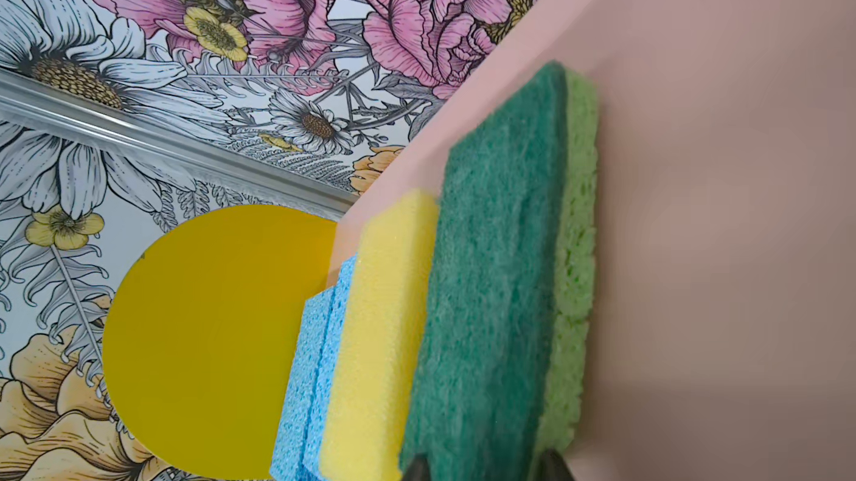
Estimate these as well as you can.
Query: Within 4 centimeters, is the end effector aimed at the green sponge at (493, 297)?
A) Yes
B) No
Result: A
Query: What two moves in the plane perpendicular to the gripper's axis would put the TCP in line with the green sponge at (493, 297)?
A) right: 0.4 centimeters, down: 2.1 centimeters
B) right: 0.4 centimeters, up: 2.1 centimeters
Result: B
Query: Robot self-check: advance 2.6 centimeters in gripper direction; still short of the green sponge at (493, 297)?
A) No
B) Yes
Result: B
